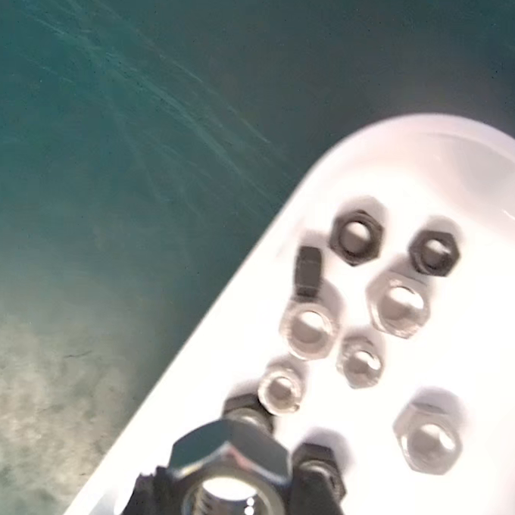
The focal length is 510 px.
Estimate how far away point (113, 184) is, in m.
0.234
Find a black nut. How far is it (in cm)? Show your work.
Position in the image: (357, 234)
Edges: (335, 219), (378, 255)
Apparent span = √((378 − 335)² + (255 − 219)²) = 56 px
Physical span ≈ 2.3 cm
Depth = focal length × physical span / apparent span = 510 × 2.3 / 56 = 20.9 cm
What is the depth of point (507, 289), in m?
0.222
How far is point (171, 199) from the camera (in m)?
0.233
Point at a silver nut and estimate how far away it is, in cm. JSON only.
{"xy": [226, 461], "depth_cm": 9.0}
